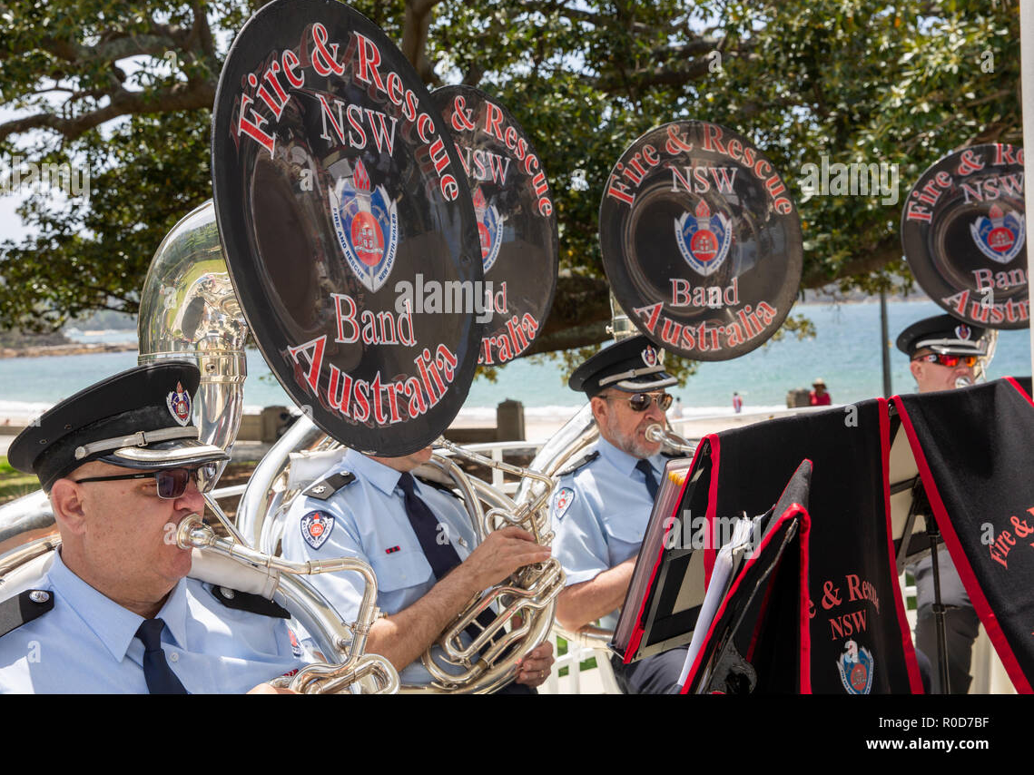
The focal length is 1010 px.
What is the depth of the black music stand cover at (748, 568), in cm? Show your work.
Edge pixels: (806, 459), (803, 693)
Real span ≈ 39.6 cm
Span in pixels = sqrt((806 - 803)^2 + (693 - 459)^2) = 234 px
Distance = focal length * real span / span in pixels = 1010 * 39.6 / 234 = 170.9 cm
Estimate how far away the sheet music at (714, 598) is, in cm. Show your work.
Edge pixels: (753, 532), (677, 683)
Real span ≈ 27.9 cm
Span in pixels = sqrt((753 - 677)^2 + (683 - 532)^2) = 169 px
Distance = focal length * real span / span in pixels = 1010 * 27.9 / 169 = 166.7 cm
